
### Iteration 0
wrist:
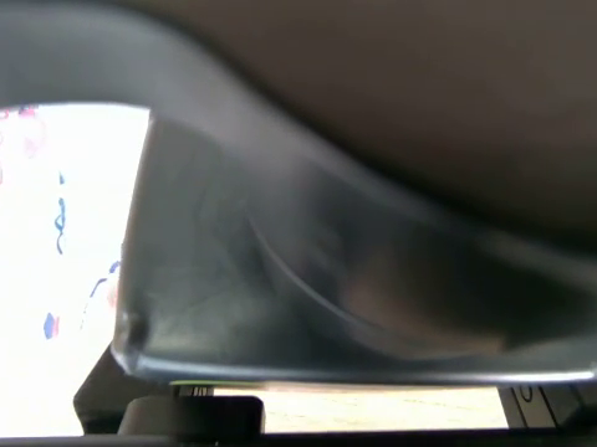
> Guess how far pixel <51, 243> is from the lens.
Close to 194 millimeters.
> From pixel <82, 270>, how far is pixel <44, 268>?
About 18 millimeters, straight-line.
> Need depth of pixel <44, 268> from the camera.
193 millimeters from the camera.
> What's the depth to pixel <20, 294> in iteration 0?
192 millimeters from the camera.

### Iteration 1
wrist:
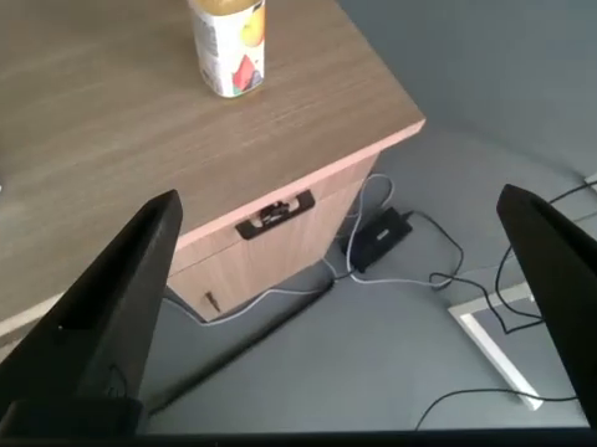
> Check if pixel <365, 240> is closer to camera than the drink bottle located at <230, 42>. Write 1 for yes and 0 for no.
0
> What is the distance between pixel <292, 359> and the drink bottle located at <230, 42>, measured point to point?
Looks like 877 millimeters.
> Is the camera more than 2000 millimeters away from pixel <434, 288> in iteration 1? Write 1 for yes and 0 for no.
0
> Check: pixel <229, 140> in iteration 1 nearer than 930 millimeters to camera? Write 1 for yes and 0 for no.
1

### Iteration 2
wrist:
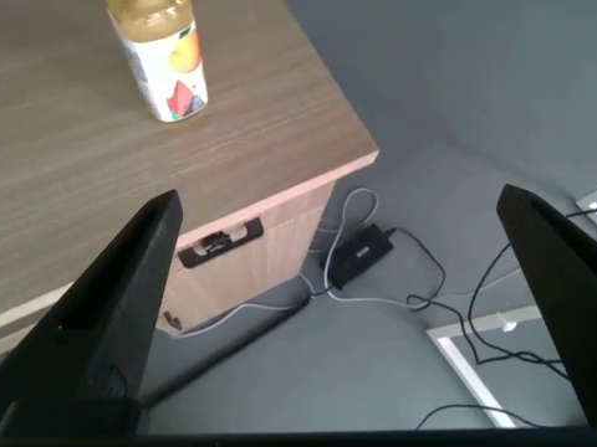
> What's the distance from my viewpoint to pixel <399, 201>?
Its depth is about 1285 millimeters.
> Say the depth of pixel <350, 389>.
Depth: 1060 millimeters.
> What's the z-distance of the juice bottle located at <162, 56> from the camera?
It's about 337 millimeters away.
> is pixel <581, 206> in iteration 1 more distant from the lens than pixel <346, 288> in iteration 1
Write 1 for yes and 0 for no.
1
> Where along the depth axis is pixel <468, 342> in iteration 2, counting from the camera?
Approximately 1138 millimeters.
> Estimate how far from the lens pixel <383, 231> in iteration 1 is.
I'd say 1178 millimeters.
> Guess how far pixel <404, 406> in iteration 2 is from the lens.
About 1056 millimeters.
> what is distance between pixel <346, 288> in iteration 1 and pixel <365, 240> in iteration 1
Close to 149 millimeters.
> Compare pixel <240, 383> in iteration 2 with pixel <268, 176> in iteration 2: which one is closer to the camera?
That would be pixel <268, 176> in iteration 2.
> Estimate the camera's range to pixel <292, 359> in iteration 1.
1068 millimeters.
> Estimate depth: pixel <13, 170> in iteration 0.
I'd estimate 204 millimeters.
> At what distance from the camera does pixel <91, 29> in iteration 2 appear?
Pixel <91, 29> in iteration 2 sits about 466 millimeters away.
